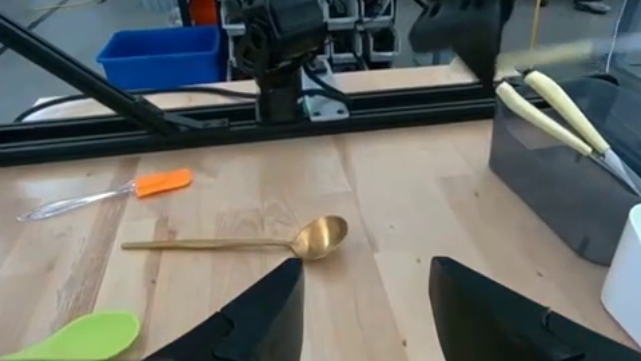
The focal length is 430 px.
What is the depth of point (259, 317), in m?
0.072
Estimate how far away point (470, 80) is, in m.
0.629
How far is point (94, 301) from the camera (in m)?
0.349
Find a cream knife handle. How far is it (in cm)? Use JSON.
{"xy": [545, 86], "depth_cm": 43.3}
